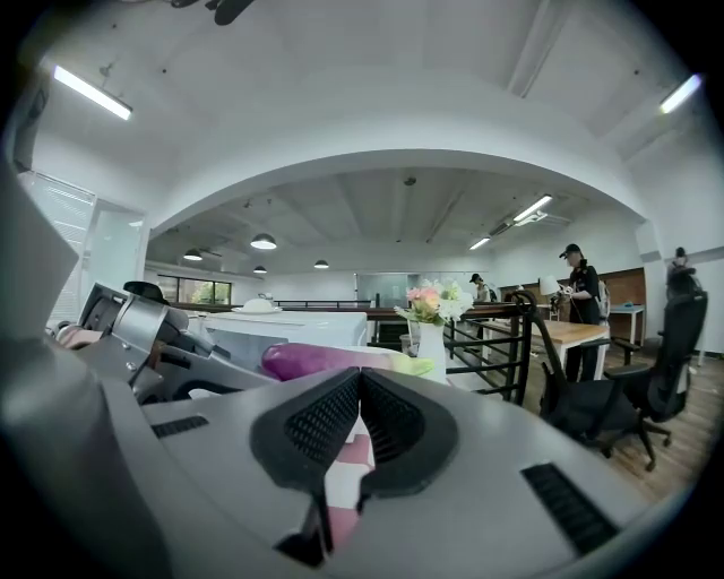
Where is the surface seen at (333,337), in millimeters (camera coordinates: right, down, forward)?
(-50, 86, 282)

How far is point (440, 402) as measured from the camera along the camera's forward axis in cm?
6.4

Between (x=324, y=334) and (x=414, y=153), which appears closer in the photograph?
(x=324, y=334)

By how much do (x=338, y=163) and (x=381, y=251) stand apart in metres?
3.738

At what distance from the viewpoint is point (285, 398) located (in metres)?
0.065

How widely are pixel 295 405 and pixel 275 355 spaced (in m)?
0.114

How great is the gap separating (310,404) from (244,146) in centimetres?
235.0

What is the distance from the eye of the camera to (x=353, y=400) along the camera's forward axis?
0.095m

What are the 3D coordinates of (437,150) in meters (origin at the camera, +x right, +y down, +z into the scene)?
(0.560, -1.020, 1.017)

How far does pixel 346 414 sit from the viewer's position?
89 millimetres

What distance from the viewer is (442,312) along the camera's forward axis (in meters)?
0.397

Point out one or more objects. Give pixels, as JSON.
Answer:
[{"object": "eggplant", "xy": [322, 361]}]

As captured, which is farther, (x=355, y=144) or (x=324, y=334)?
(x=355, y=144)

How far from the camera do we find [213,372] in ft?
0.276

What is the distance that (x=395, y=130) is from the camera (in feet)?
3.489

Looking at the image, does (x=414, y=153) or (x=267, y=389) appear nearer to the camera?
(x=267, y=389)

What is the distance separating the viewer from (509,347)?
1019 mm

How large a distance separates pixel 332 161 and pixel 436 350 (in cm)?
147.5
